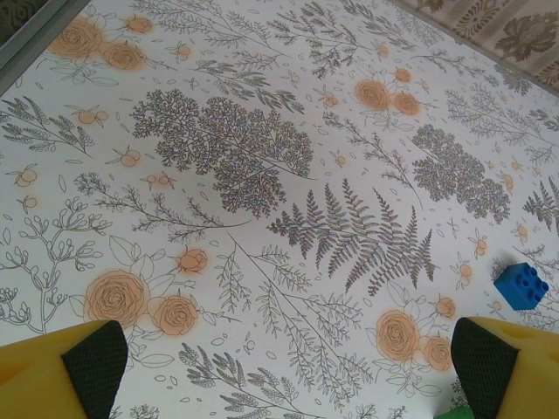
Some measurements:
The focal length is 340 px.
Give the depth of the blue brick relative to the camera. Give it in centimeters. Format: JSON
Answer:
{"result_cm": 30.5}
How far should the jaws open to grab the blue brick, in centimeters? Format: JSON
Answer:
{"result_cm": 3.6}
